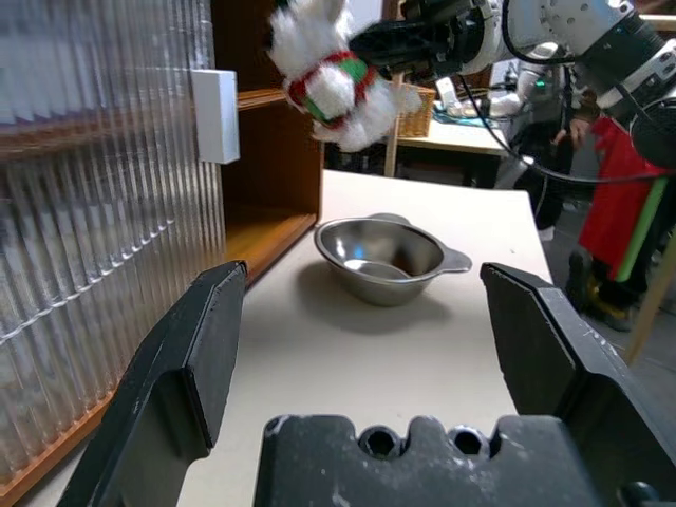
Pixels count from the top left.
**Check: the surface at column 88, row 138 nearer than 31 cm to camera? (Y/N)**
Y

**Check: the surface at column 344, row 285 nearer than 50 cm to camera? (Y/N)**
Y

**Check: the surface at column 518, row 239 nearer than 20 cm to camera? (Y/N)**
N

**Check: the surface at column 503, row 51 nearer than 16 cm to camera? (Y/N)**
N

